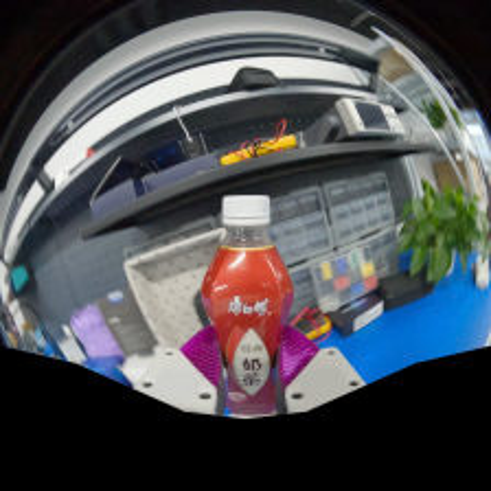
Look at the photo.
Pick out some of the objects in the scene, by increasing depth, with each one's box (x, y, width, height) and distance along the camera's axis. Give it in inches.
dark blue box: [90, 180, 55, 39], 14.2 in
yellow multimeter: [221, 134, 77, 33], 14.4 in
dark blue box: [142, 153, 77, 40], 16.1 in
black box: [329, 292, 55, 46], 16.1 in
white fabric basket: [125, 228, 101, 121], 18.1 in
clear plastic organizer box: [311, 248, 68, 63], 18.4 in
clear plastic organizer box: [270, 186, 63, 79], 19.3 in
clear plastic organizer box: [322, 173, 73, 73], 19.6 in

